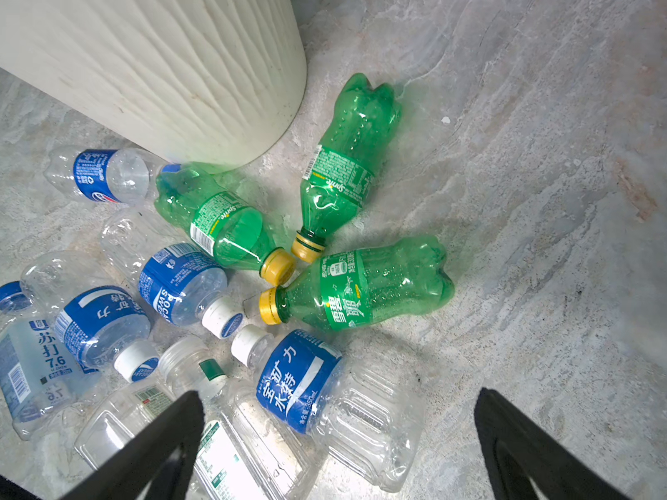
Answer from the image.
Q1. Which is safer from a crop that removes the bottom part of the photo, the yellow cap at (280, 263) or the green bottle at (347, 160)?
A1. The green bottle

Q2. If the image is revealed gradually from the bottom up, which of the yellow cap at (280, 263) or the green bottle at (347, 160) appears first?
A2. The yellow cap

